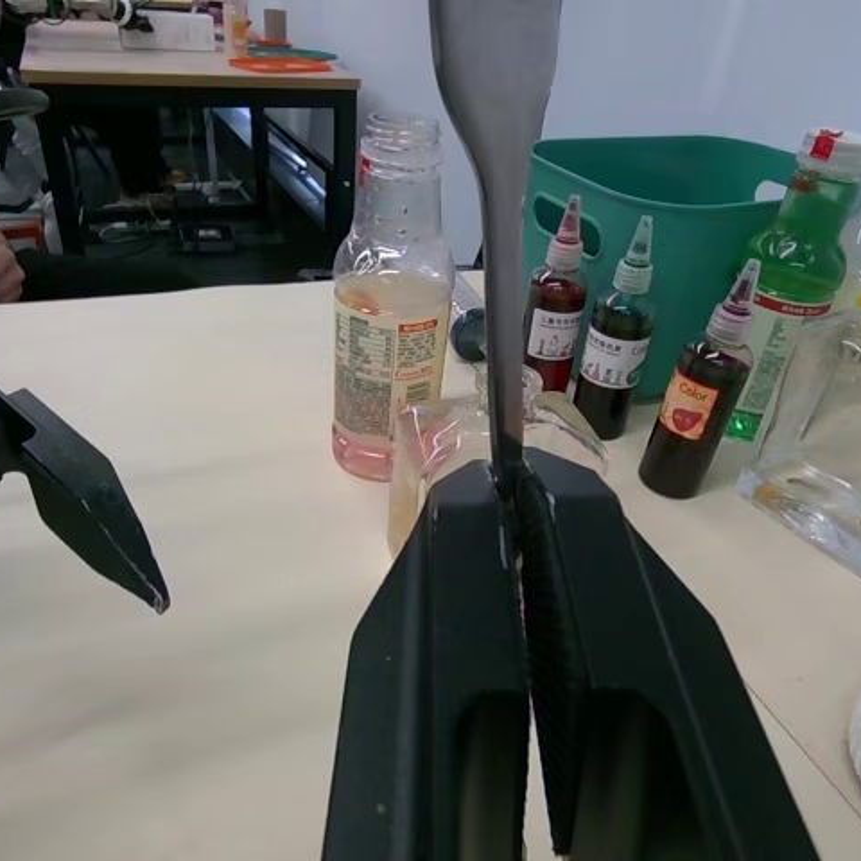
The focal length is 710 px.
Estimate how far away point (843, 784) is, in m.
0.279
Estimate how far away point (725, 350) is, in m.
0.388
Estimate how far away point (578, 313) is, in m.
0.453
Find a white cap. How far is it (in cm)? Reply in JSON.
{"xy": [836, 153], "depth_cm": 39.6}
